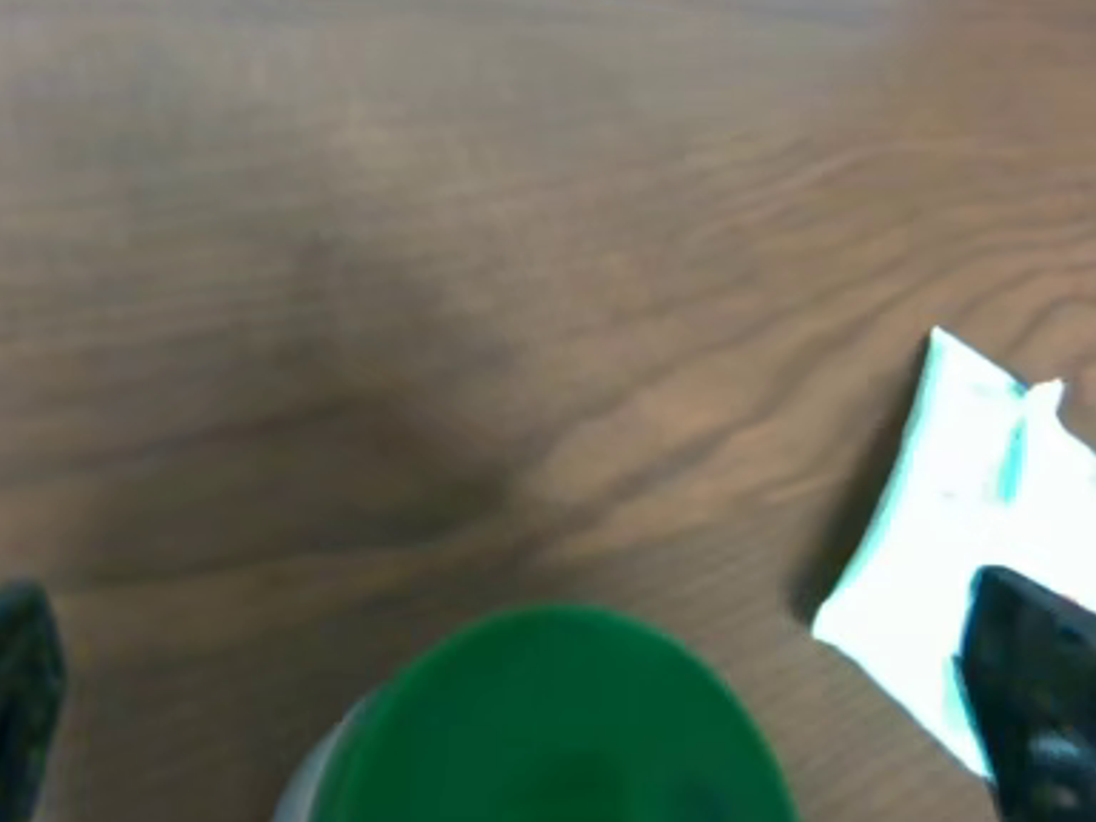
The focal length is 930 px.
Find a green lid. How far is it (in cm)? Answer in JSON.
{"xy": [555, 729], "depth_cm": 12.6}
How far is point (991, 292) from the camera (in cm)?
33.8
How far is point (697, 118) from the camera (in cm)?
34.0
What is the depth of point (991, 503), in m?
0.253
